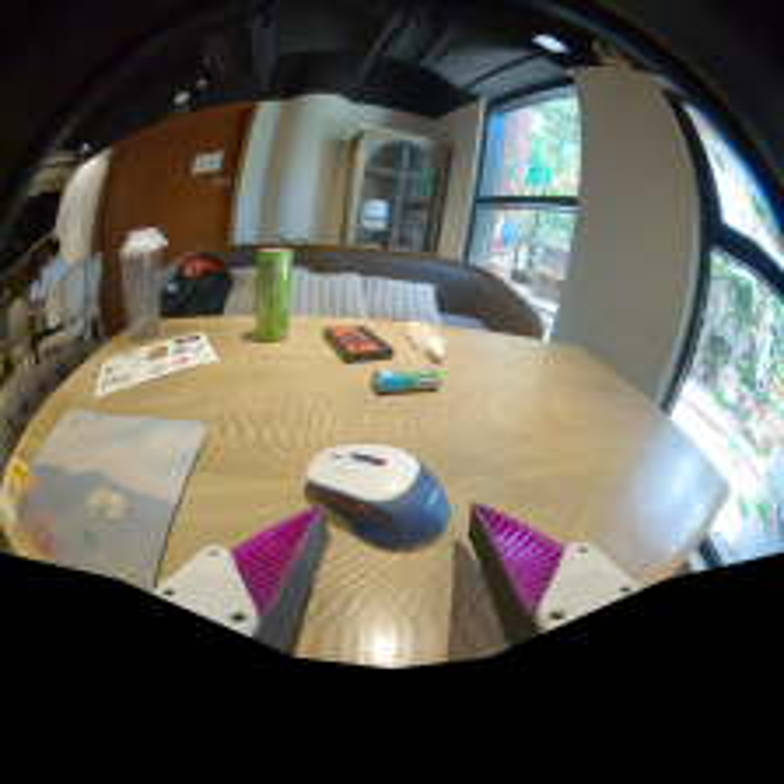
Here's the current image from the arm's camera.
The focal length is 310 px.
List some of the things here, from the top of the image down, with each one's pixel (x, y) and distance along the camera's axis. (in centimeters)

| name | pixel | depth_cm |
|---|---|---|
| wooden display cabinet | [397, 180] | 217.2 |
| small white object | [376, 211] | 224.6 |
| green can | [274, 267] | 41.6 |
| striped cushion | [243, 281] | 126.8 |
| brown sofa | [463, 288] | 150.2 |
| striped cushion | [337, 295] | 122.5 |
| black backpack | [183, 299] | 105.1 |
| striped cushion | [386, 299] | 127.7 |
| small white object | [421, 334] | 53.9 |
| black and red box | [355, 344] | 46.4 |
| blue and green battery | [386, 383] | 36.5 |
| white and blue computer mouse | [379, 491] | 19.2 |
| small white object | [586, 579] | 6.9 |
| small white object | [211, 582] | 7.2 |

